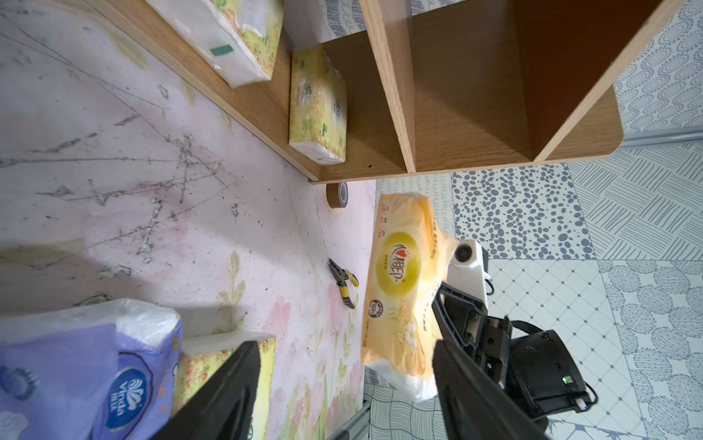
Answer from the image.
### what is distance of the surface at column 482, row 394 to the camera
It's roughly 67 mm from the lens.

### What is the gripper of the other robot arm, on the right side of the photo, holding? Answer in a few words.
An orange and yellow plastic packet

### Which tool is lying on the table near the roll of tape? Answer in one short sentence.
A pair of pliers with black and yellow handles is lying near the roll of tape.

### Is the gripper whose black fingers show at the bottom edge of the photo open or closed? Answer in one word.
Open

